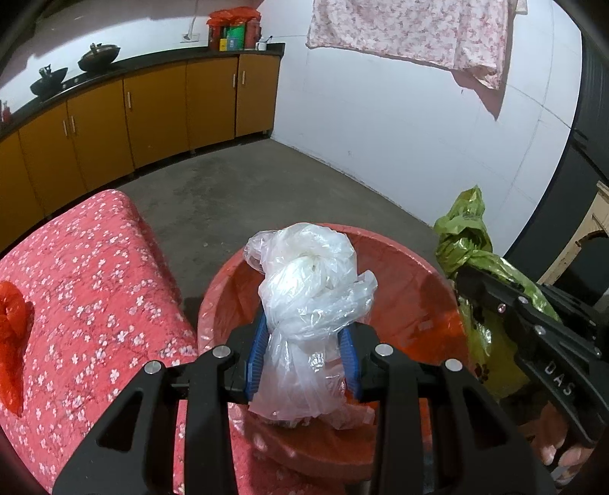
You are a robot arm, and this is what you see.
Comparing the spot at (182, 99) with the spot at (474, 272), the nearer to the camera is the spot at (474, 272).
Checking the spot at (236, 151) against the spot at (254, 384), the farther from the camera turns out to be the spot at (236, 151).
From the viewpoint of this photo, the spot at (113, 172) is forty-three inches away.
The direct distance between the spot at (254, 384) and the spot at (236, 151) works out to seventy-one inches.
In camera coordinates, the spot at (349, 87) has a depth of forty-six inches.
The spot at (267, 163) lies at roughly sixty inches from the camera.
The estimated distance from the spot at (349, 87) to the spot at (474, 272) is fifty-eight inches.
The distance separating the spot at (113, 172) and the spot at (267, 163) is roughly forty-two inches.
